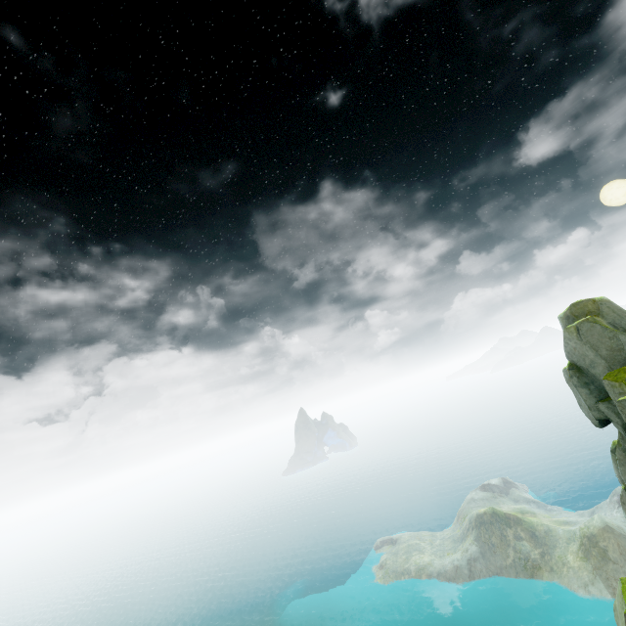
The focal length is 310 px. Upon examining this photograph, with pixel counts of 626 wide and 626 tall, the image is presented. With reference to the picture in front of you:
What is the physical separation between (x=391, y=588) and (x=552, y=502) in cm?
4430

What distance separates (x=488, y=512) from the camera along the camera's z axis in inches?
2030

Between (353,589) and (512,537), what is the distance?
92.7 feet

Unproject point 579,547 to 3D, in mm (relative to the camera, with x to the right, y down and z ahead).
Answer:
(35899, 31551, 42156)

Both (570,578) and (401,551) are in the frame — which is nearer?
(570,578)

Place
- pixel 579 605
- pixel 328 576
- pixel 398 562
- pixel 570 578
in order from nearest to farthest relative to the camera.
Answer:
pixel 579 605 → pixel 570 578 → pixel 398 562 → pixel 328 576

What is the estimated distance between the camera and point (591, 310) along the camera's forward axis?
53.1 ft

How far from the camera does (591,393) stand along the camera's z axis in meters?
15.8

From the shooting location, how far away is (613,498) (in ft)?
159

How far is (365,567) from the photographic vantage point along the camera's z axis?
60312 millimetres

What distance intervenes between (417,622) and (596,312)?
5406 centimetres

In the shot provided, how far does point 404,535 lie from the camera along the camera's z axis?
64375 millimetres

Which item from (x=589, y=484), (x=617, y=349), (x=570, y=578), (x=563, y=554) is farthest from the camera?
(x=589, y=484)

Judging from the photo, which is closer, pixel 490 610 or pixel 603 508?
pixel 490 610

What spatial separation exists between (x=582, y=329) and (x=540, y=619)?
4656 centimetres

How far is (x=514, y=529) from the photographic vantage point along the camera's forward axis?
48594 mm

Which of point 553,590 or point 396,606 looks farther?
point 396,606

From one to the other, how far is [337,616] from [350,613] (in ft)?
8.56

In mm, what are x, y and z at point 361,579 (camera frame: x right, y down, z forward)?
(8779, 48326, 56750)

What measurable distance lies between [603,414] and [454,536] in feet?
191

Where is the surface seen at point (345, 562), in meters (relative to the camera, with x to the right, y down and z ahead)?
(8.25, 62.93, 78.81)

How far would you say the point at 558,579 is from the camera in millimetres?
41281

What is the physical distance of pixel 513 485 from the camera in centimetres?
6544
